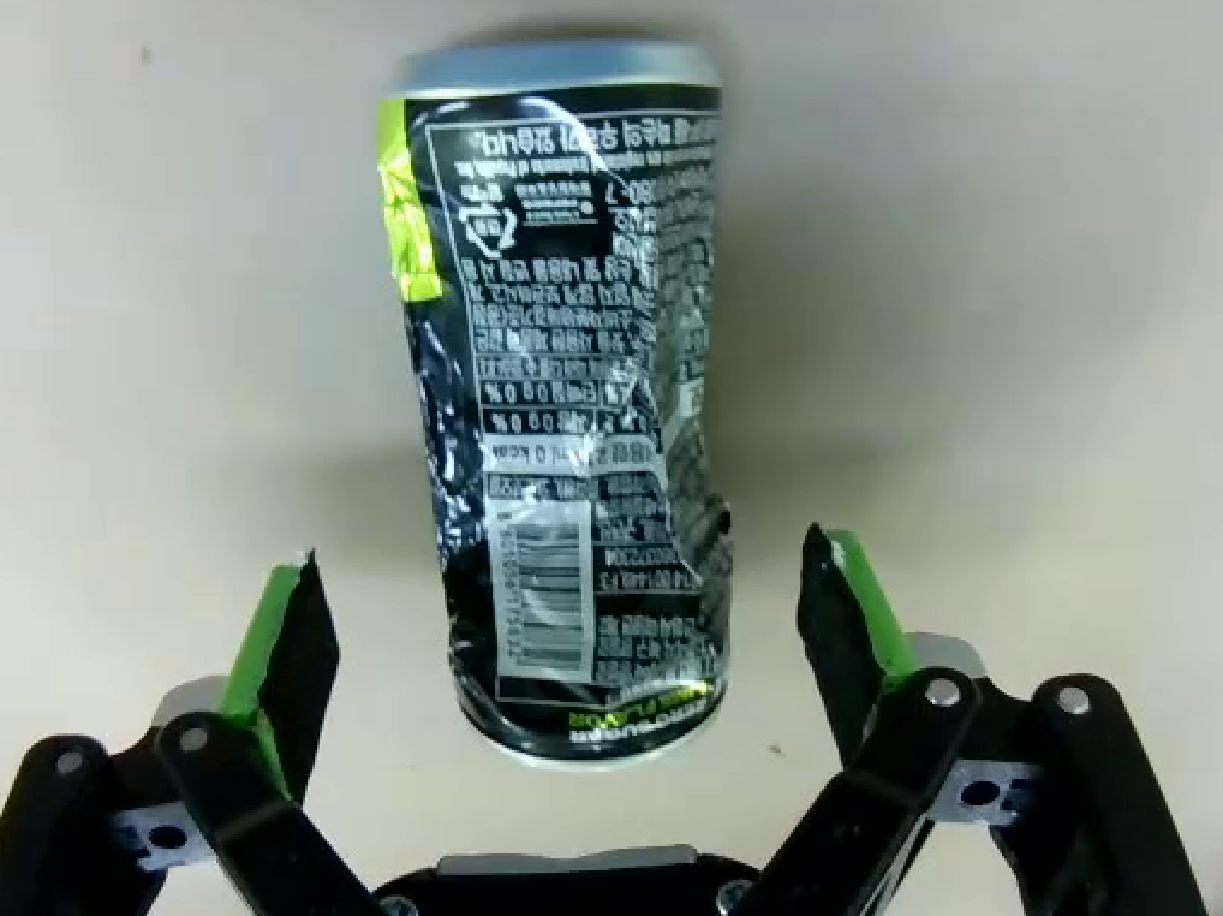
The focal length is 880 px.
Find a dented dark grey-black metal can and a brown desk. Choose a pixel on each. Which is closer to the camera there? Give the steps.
Dented dark grey-black metal can: at (561, 402), depth ~ 12.1 cm
Brown desk: at (54, 304), depth ~ 17.3 cm
Compare the depths: 12.1 < 17.3
Closer: dented dark grey-black metal can
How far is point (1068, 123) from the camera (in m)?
0.136
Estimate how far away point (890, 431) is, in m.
0.158
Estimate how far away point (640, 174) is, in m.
0.111
